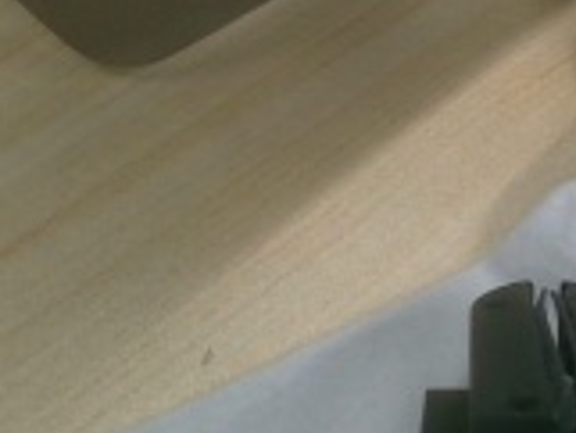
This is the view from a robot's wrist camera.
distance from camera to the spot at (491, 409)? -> About 70 mm
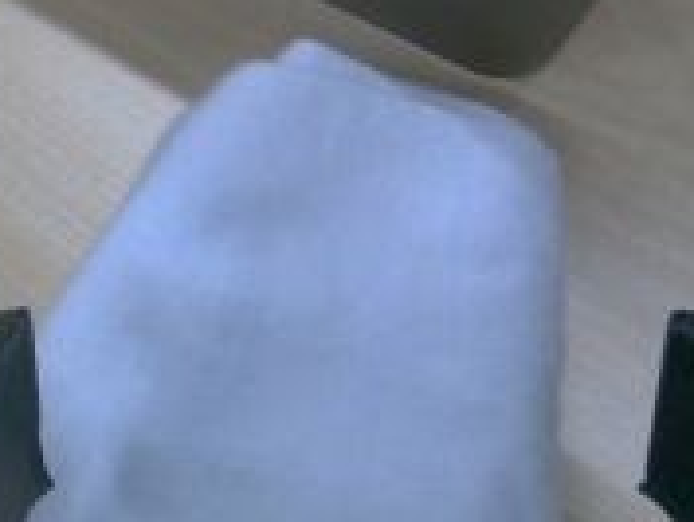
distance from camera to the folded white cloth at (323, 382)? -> About 130 mm
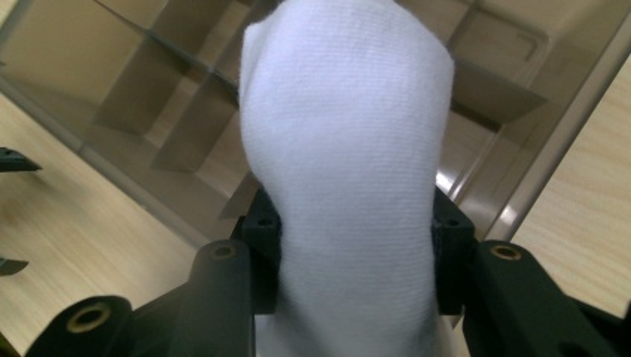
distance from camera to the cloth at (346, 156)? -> About 70 mm
